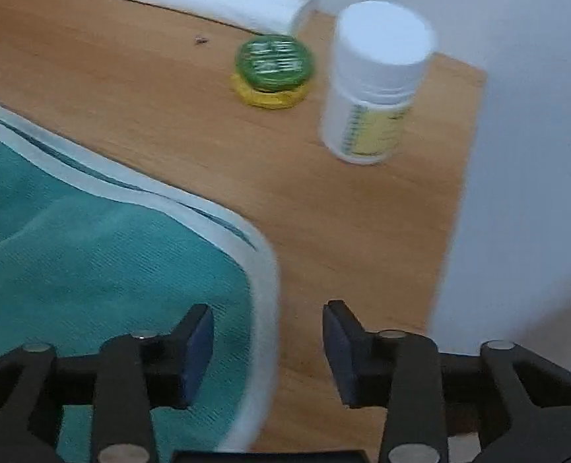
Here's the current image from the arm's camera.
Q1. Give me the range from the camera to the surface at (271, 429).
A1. 19.9 centimetres

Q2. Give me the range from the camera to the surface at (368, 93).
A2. 20.6 centimetres

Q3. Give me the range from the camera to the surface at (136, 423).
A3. 6.5 centimetres

